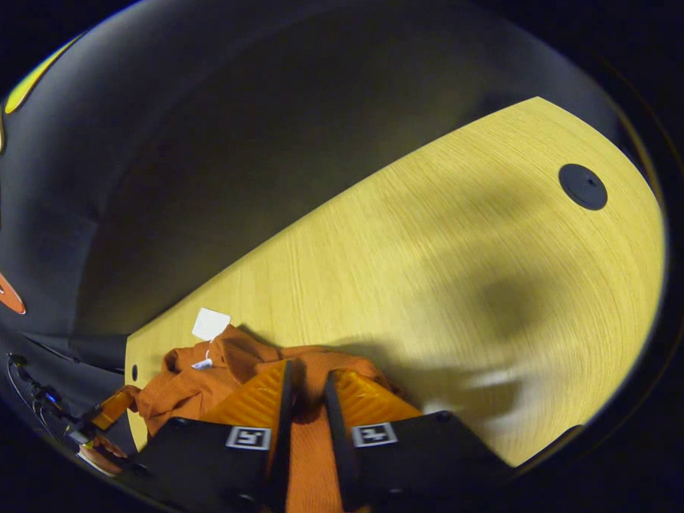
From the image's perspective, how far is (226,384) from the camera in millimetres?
183

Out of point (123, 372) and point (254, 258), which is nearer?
point (254, 258)

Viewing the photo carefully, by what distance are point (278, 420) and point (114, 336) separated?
2.337 ft

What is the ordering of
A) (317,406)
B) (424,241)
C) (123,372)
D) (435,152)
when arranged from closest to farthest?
1. (317,406)
2. (424,241)
3. (435,152)
4. (123,372)

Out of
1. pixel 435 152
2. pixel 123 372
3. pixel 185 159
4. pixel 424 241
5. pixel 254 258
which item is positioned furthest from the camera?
pixel 123 372

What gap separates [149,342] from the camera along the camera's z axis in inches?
13.56

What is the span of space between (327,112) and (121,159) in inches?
5.98

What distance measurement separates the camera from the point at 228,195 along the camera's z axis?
184 mm

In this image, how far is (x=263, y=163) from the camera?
0.168m

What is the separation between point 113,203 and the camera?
124mm

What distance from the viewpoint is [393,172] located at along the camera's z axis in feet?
0.757

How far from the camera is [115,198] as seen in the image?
12.1 centimetres

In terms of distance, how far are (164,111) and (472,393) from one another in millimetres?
272

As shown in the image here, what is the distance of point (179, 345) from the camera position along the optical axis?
11.16 inches

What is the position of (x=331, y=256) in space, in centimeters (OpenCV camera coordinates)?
(-0.9, 0.0, 22.1)

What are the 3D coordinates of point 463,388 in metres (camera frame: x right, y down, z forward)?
(0.081, 0.092, 0.117)

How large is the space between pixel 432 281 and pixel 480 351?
0.067m

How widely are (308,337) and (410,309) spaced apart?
0.088 m

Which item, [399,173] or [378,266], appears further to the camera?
[399,173]

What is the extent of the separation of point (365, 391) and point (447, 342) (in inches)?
2.71

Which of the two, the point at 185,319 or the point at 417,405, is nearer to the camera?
the point at 417,405

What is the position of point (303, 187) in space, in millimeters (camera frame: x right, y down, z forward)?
(-34, -73, 215)

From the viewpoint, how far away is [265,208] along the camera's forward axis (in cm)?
22.1
